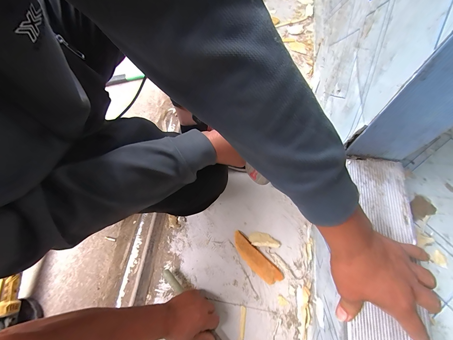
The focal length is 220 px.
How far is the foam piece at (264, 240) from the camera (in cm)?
53.6
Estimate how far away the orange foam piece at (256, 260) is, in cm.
52.0
